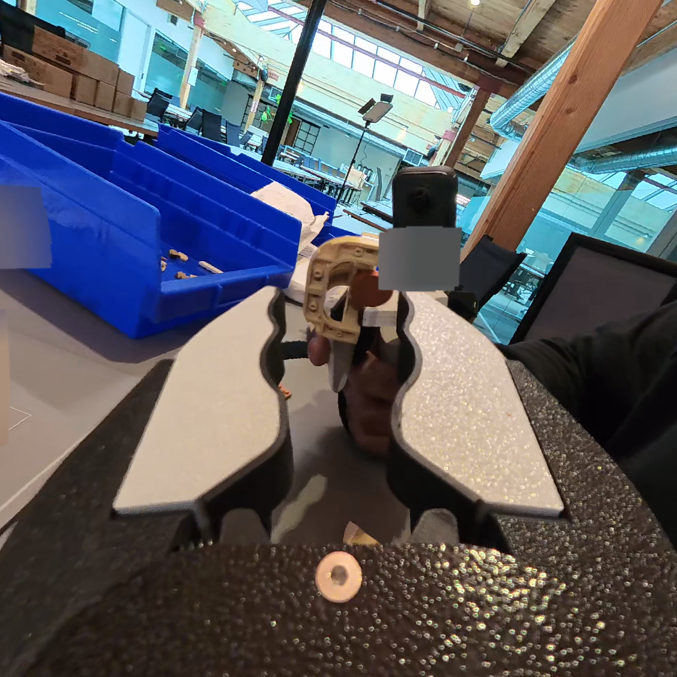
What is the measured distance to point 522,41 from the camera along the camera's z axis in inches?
164.95

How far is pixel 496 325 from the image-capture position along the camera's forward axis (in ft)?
12.425

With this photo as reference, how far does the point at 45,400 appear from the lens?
20.2cm

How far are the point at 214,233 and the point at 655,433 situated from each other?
46.3 cm

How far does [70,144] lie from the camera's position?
42.2cm

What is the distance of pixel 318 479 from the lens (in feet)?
0.768

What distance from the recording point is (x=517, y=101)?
445.3 cm

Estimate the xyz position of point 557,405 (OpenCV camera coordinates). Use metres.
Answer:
(0.047, 0.014, 0.080)

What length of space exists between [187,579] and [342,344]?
0.148 meters

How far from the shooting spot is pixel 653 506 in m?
0.241

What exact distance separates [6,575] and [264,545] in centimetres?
3.6

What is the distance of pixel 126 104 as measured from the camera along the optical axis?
2.398m

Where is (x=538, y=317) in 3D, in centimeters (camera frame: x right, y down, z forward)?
(48.4, -5.6, 89.3)

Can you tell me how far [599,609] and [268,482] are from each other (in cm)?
5.3

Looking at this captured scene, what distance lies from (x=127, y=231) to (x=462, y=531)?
0.257 meters

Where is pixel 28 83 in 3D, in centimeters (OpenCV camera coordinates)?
(-153.0, -126.7, 181.8)

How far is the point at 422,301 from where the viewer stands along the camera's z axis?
4.50 inches
